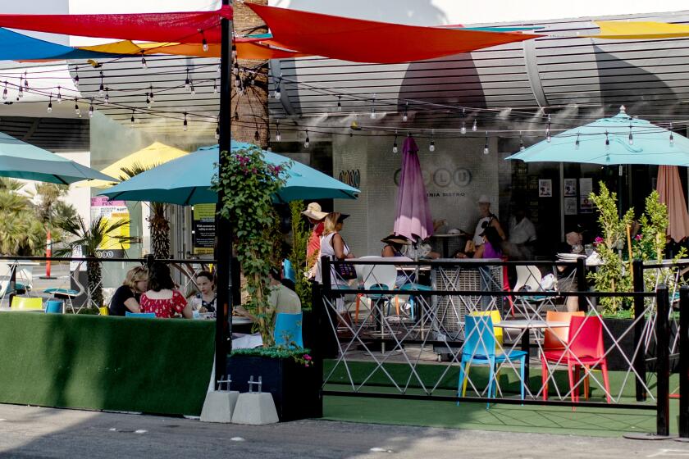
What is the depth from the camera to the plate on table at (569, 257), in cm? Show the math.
Edge pixels: (557, 256), (586, 256)
Real size parallel to the image plane ~ 40.9 cm
Size in pixels = 586 - 557 = 29 px
Focal length ~ 1500 px
Distance from the camera = focal length * real size / size in pixels = 1500 * 40.9 / 29 = 2115.5 cm
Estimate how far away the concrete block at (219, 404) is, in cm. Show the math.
Edge pixels: (200, 420), (238, 391)
Real size parallel to the image plane ~ 41.7 cm
Size in pixels = sqrt((238 - 200)**2 + (420 - 391)**2) = 48 px
Distance from the camera = focal length * real size / size in pixels = 1500 * 41.7 / 48 = 1303.1 cm
